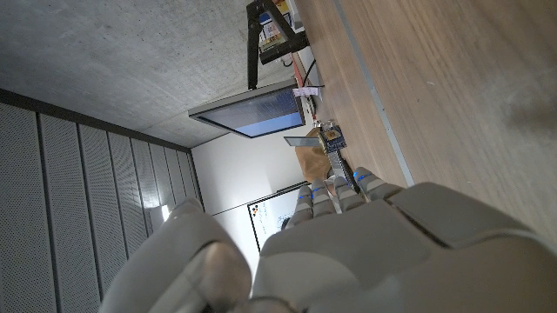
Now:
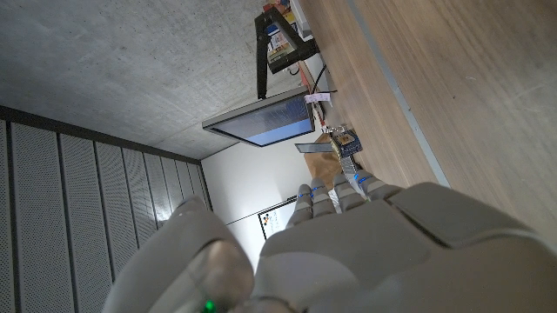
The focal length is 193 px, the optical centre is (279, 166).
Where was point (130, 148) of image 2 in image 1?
[116, 132]
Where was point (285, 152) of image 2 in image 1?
[276, 145]
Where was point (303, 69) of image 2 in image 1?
[296, 61]
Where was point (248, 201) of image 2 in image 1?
[238, 191]
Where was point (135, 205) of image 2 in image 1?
[121, 191]
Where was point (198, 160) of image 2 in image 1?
[188, 148]
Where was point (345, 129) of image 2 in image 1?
[333, 124]
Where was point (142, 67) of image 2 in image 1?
[129, 48]
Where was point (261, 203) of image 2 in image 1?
[251, 195]
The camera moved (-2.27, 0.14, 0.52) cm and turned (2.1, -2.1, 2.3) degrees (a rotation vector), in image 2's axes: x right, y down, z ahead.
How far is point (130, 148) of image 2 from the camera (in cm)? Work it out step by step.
Match in image 1: (116, 132)
Lens distortion: small
Corrected for the turn = (116, 132) rotated by (-2.1, 2.1, -2.3) degrees = (127, 146)
Disparity in x = 127 − 130 = -3 px, too small to triangulate
Depth by eye ≈ 168.4 cm
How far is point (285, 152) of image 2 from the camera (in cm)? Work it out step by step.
Match in image 1: (276, 145)
Lens distortion: small
Corrected for the turn = (276, 145) rotated by (-2.1, 2.1, -2.3) degrees = (282, 152)
Disparity in x = 282 − 285 = -3 px, too small to triangulate
Depth by eye ≈ 227.3 cm
